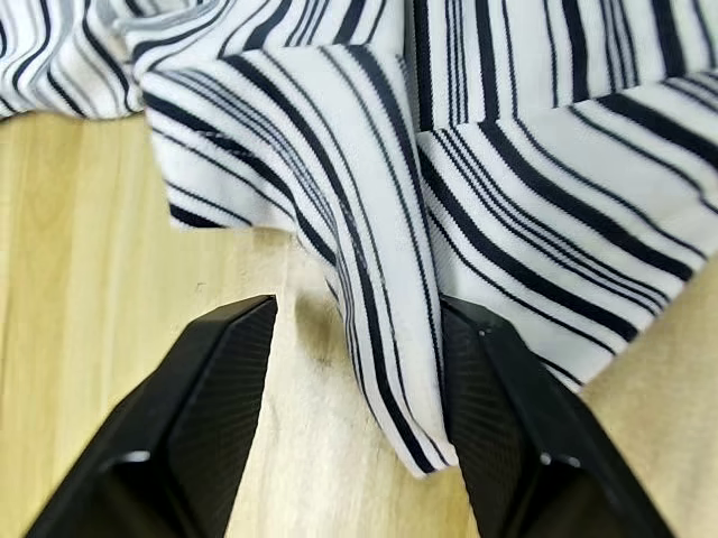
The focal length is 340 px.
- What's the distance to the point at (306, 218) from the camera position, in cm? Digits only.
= 9.5
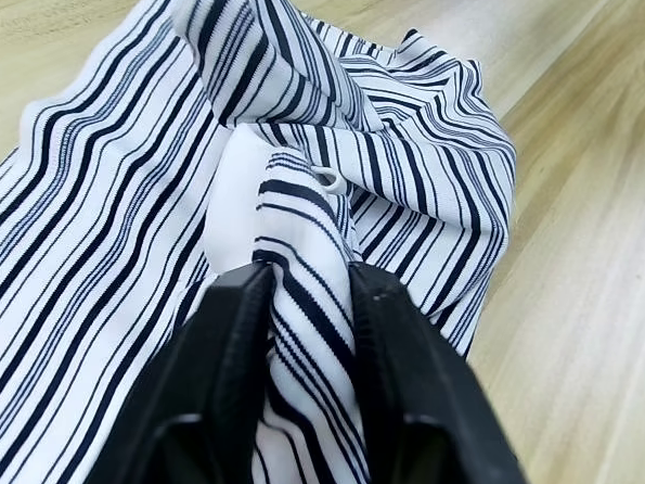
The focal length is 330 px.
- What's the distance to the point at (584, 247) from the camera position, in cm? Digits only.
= 19.0
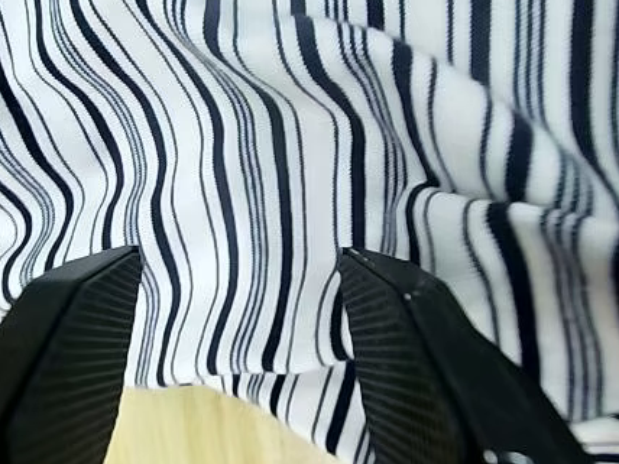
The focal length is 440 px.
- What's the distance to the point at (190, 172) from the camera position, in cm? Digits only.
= 12.4
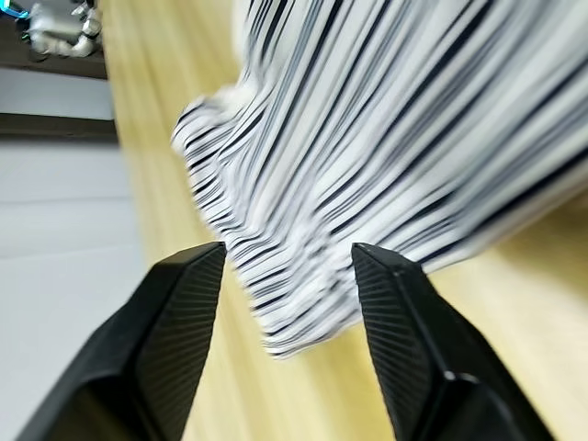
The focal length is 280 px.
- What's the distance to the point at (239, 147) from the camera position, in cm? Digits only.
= 23.4
